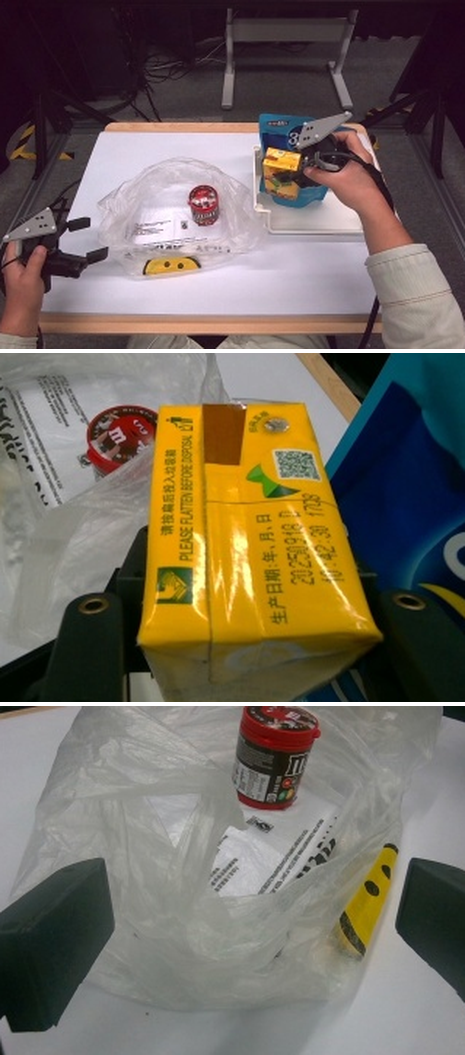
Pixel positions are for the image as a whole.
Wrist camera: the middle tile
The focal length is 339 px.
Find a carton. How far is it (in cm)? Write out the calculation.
Pixel: (248, 539)
Opposite edges: (148, 556), (351, 556)
Size in pixels = 351 - 148 = 203 px
Physical size ≈ 4.3 cm
Distance from the camera = focal length · physical size / size in pixels = 339 · 4.3 / 203 = 7.2 cm
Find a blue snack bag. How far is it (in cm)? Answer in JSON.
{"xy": [434, 492], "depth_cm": 10.3}
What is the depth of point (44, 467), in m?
0.317
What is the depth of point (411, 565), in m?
0.112
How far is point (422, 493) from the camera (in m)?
0.107
